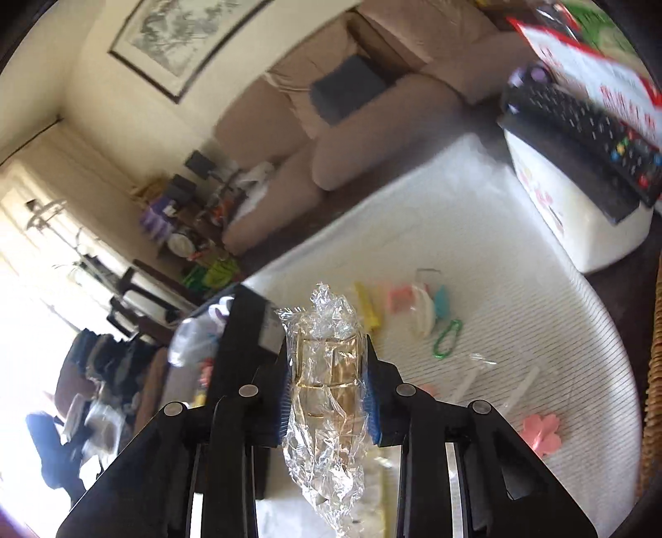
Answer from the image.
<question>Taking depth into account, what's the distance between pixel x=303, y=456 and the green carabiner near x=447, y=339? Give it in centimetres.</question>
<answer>About 19.6 cm.</answer>
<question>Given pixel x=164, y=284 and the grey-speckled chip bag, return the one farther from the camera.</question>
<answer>There isn't a grey-speckled chip bag in this view.</answer>
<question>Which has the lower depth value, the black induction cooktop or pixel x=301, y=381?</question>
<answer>I can't see the black induction cooktop here.</answer>
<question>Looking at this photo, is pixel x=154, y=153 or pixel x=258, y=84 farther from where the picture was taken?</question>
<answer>Pixel x=154, y=153.</answer>
